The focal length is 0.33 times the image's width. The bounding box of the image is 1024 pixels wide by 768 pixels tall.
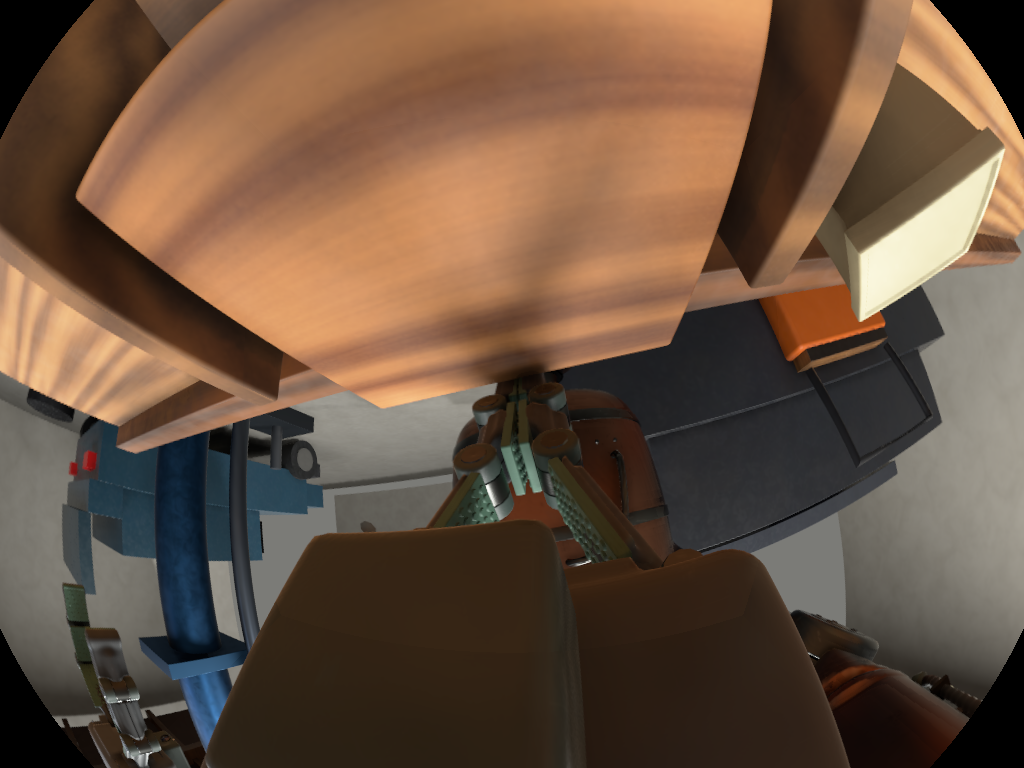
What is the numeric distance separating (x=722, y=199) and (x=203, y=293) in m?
0.151

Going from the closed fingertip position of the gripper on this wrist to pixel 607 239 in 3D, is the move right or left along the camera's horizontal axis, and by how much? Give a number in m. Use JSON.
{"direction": "right", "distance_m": 0.020}

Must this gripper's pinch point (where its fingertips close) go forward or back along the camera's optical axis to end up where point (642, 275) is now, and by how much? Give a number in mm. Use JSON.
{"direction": "back", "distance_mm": 69}

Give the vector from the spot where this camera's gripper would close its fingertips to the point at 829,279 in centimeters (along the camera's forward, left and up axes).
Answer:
(3.2, -28.2, 10.4)

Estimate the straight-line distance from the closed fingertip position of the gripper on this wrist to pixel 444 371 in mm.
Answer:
46

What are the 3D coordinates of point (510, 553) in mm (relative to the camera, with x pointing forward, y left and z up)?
(28, 0, -15)

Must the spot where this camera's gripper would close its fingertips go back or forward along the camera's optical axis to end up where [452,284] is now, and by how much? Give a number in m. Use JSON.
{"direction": "back", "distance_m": 0.077}

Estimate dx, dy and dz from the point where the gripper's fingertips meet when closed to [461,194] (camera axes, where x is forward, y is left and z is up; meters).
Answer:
(-0.106, 0.017, 0.050)

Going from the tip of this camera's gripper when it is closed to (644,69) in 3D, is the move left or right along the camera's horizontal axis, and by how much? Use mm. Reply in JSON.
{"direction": "right", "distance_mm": 18}

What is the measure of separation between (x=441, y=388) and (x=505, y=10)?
150 millimetres

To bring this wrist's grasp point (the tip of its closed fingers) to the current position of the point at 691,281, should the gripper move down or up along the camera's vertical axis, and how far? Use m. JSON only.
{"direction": "up", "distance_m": 0.046}

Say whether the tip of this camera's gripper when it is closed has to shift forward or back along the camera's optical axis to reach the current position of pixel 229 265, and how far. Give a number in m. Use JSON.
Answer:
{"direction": "back", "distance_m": 0.107}

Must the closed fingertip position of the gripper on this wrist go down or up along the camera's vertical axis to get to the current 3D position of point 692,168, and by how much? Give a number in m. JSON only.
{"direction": "up", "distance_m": 0.061}

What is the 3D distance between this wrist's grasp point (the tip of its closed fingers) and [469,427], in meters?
0.440

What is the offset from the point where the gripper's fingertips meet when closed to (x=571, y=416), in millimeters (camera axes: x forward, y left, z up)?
(354, -87, -42)

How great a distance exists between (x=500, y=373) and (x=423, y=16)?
5.49 inches

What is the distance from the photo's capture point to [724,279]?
0.658ft

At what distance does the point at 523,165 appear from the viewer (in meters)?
0.061

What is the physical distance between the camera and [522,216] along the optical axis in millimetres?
75

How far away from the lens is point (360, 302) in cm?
9.4
